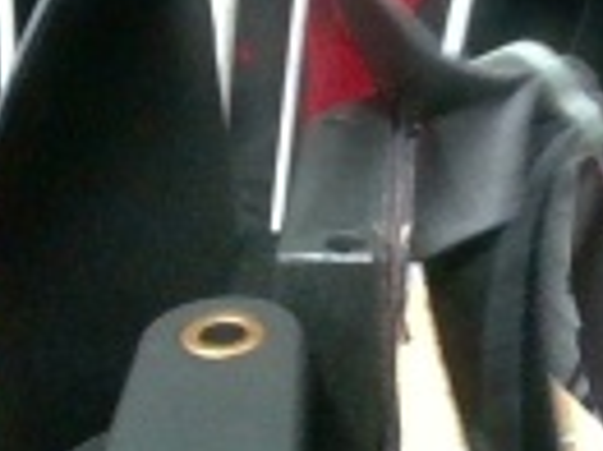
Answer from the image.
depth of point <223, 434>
About 64 mm
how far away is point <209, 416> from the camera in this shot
About 66 mm
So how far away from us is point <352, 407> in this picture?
About 81 mm
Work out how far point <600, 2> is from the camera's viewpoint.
About 1718 mm
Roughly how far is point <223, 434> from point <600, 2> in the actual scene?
About 1788 mm
